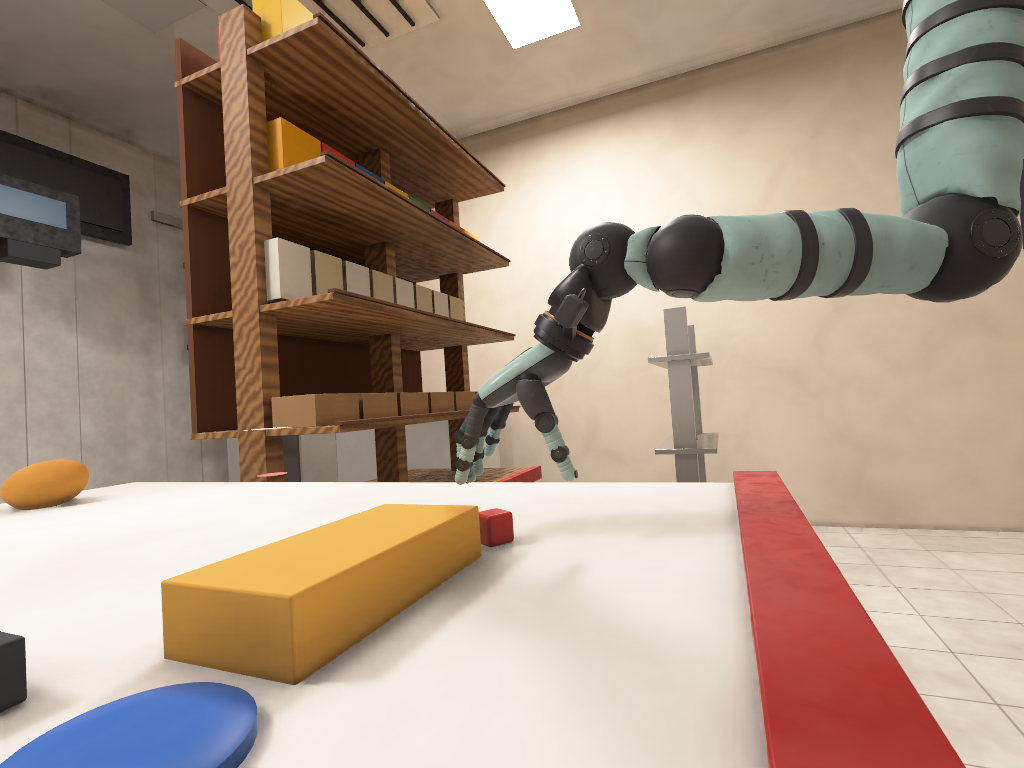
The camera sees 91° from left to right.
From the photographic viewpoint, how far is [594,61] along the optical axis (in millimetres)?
3425

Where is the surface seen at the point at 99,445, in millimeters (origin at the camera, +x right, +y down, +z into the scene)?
(-3023, 451, 3700)

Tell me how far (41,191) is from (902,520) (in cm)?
558.8

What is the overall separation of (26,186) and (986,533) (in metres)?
5.934

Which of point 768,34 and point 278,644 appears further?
point 768,34

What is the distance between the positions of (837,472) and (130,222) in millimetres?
5424

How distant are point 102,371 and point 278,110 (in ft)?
9.675

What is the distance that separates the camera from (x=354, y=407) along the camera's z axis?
1699mm

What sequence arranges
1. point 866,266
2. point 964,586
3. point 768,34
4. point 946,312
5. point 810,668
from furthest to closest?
point 768,34
point 946,312
point 964,586
point 866,266
point 810,668

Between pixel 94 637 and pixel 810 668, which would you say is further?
pixel 94 637

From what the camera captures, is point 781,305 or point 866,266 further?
point 781,305

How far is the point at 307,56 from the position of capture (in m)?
1.681

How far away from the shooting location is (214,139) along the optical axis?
1882 millimetres

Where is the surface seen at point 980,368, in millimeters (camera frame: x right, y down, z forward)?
(2747, -91, 2960)

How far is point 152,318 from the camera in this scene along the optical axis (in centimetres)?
411.5

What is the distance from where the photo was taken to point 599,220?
3.836 metres

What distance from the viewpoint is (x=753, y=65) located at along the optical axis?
3.434 m

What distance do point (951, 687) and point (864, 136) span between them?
312.3 centimetres

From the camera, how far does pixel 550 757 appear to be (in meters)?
0.206

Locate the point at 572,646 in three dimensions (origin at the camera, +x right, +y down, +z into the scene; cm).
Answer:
(3.6, 15.4, 29.6)

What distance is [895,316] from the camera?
3120mm

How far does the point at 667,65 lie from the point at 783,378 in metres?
2.304

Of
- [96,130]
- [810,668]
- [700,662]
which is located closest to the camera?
[810,668]
